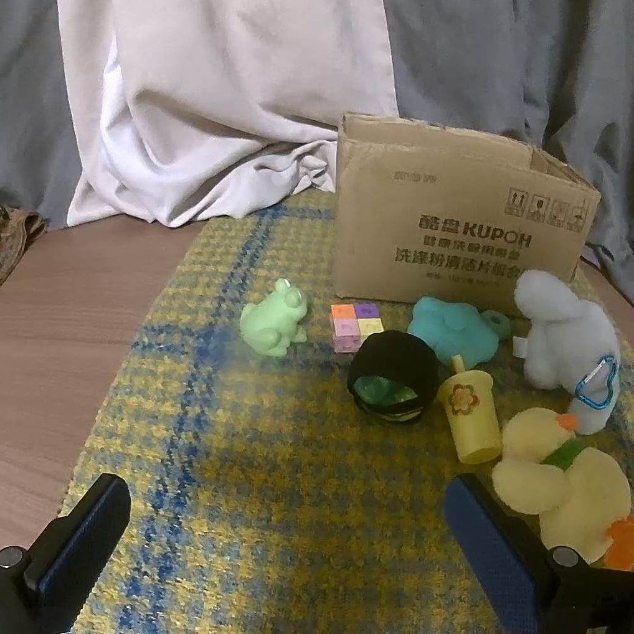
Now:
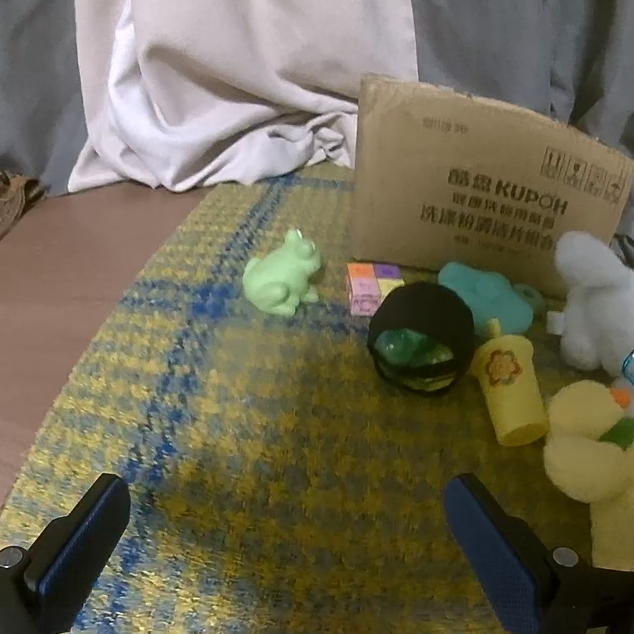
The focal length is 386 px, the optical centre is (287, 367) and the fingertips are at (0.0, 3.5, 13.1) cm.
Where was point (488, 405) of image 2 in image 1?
[451, 430]
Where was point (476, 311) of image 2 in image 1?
[444, 345]
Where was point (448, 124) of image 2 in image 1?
[418, 175]
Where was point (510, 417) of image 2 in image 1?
[469, 441]
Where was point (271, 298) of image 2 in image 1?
[266, 342]
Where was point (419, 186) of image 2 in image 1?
[393, 232]
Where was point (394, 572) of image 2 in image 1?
[372, 570]
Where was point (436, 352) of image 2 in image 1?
[403, 393]
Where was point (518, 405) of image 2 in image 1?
[476, 432]
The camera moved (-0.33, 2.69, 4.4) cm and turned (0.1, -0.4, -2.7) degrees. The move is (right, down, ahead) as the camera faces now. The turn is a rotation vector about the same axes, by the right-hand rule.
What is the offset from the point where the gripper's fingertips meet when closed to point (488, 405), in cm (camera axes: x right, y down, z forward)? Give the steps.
In image 1: (451, 430)
Lens distortion: too large to triangulate
Estimated depth: about 19.6 cm
Right of the camera: about 11.3 cm
Down from the camera: about 2.1 cm
Offset = (right, down, depth) - fingertips = (11.3, 2.1, 19.6) - (0.0, 3.5, 13.1) = (11.3, -1.4, 6.5) cm
Between the fingers? no
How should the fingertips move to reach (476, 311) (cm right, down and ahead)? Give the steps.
In image 1: (444, 345)
Lens distortion: too large to triangulate
Estimated depth: about 23.9 cm
Right of the camera: about 12.9 cm
Down from the camera: about -3.8 cm
Offset = (right, down, depth) - fingertips = (12.9, -3.8, 23.9) - (0.0, 3.5, 13.1) = (12.9, -7.3, 10.8) cm
Between the fingers? no
